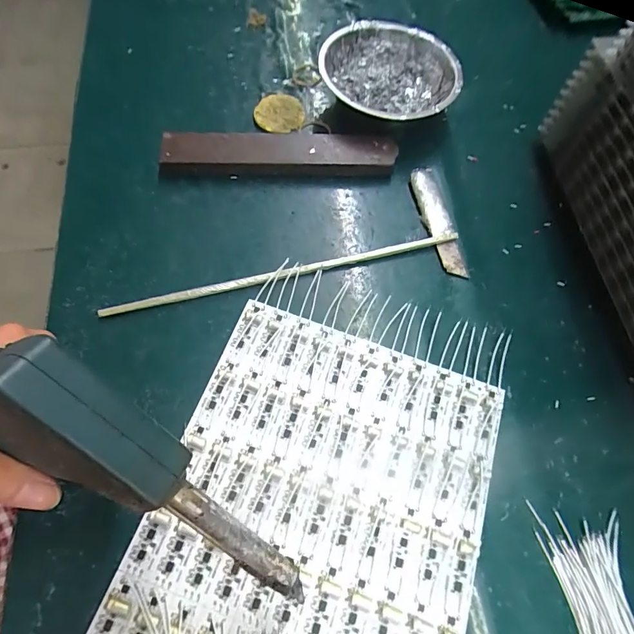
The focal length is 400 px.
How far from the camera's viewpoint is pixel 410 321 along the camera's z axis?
0.974ft

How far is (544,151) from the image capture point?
36.5 cm

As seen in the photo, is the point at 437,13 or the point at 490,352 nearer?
the point at 490,352

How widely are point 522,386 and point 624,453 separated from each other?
7.6 cm

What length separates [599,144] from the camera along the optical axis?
31.5 centimetres

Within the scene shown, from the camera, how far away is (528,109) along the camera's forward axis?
0.385m

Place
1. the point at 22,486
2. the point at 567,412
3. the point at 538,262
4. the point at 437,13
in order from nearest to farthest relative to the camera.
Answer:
the point at 22,486
the point at 567,412
the point at 538,262
the point at 437,13

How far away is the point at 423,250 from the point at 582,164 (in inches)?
6.16

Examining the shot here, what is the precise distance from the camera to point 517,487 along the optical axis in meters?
0.259

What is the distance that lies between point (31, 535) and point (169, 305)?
16.0 centimetres

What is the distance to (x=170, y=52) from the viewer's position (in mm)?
550

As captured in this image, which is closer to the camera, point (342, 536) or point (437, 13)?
point (342, 536)

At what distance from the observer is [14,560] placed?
229 mm

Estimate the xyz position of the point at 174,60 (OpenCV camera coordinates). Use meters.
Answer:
(-0.198, -0.356, 0.552)

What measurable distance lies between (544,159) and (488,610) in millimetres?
359

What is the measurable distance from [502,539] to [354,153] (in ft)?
0.999

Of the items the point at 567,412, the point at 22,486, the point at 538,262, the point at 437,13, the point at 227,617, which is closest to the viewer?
the point at 22,486

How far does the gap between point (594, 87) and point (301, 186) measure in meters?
0.239

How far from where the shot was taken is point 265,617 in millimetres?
223

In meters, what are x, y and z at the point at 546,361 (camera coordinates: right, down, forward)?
(0.169, 0.033, 0.294)

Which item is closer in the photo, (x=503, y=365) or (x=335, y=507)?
(x=335, y=507)

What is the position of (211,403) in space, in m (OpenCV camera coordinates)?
(-0.071, 0.058, 0.268)

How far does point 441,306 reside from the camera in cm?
30.5
